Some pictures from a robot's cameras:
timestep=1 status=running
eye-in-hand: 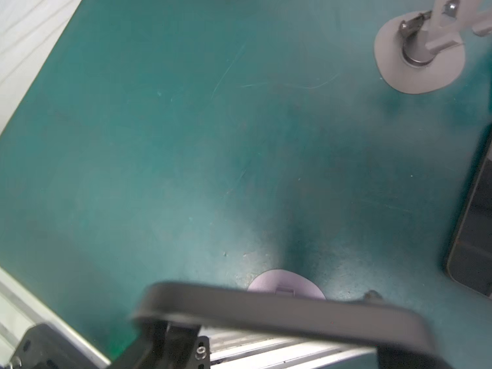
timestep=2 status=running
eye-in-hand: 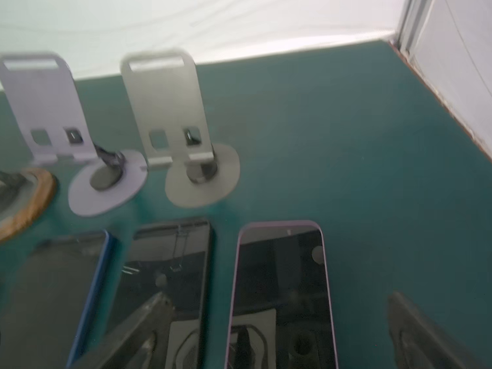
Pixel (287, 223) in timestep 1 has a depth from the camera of 8.4 inches.
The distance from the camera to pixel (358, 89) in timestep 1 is 8.2 inches.
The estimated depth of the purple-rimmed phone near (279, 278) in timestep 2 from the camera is 6.9 inches.
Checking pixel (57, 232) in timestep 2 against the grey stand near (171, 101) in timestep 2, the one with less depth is the grey stand near (171, 101) in timestep 2.
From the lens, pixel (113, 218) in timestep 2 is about 9.6 inches away.
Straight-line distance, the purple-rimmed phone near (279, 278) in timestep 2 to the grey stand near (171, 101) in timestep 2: 6.3 inches.
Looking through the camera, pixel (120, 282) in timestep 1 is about 9.9 inches away.
